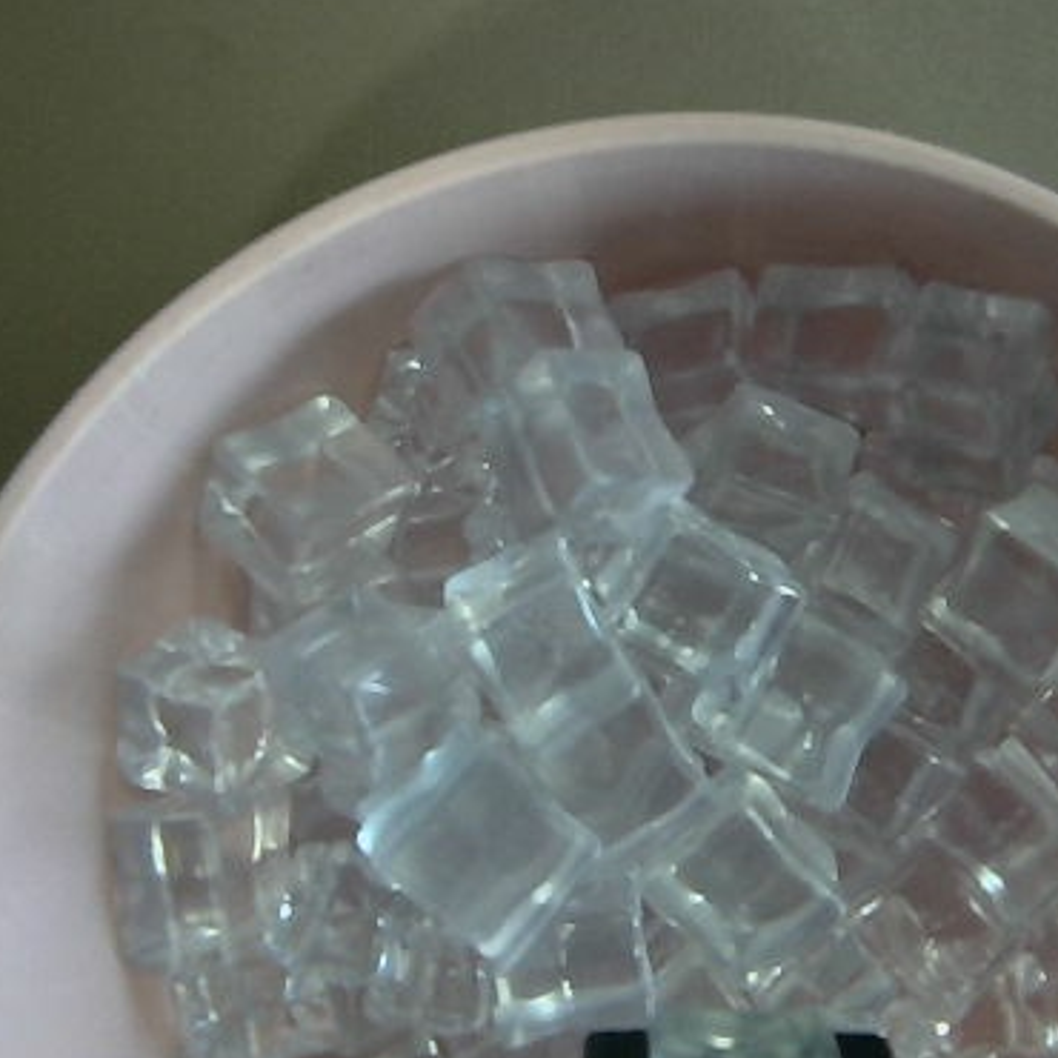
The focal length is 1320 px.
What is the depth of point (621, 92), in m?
0.251
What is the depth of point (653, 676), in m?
0.199
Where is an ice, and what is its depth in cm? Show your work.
Location: (307, 487)
Opposite edges: (238, 560), (363, 427)
Apparent size = √((363 − 238)² + (560 − 427)²) = 183 px
Actual size ≈ 2.8 cm
Distance = focal length × actual size / apparent size = 1320 × 2.8 / 183 = 20.2 cm
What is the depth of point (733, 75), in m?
0.252
